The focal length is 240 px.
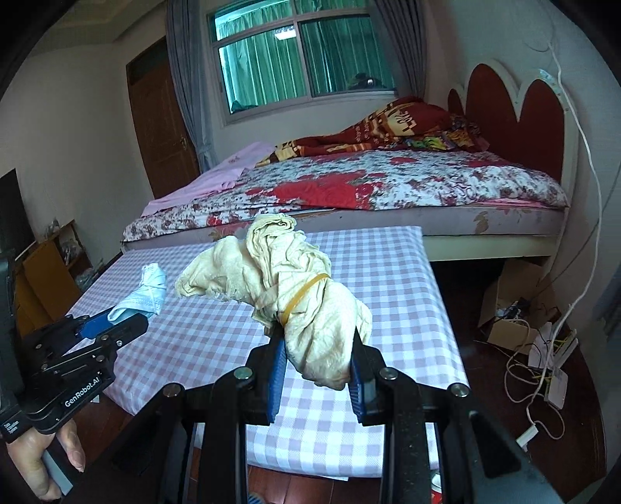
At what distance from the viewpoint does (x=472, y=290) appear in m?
0.882

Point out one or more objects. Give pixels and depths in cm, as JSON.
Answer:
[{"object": "face mask", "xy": [150, 293], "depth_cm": 16.4}, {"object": "yellowish rag", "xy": [287, 287], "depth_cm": 10.8}]

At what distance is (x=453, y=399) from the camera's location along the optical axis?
6.1cm

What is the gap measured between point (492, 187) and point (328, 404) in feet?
2.434

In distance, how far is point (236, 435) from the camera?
50 mm

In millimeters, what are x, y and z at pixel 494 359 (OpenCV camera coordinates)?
(632, 319, 606)

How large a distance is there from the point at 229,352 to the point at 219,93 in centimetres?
234.3

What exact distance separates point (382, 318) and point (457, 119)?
56.03 inches

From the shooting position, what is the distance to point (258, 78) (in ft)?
5.347

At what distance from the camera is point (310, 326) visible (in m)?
0.101

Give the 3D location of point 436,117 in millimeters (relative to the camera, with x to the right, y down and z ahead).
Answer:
(713, -865, 1038)

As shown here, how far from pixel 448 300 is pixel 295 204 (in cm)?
72.4

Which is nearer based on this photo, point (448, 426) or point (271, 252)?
point (448, 426)

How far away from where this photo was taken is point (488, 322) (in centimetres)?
67.5

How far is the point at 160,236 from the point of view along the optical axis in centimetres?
80.5

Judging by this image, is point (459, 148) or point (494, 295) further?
point (459, 148)

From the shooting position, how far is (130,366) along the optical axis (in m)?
0.329

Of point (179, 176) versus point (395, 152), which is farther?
point (179, 176)
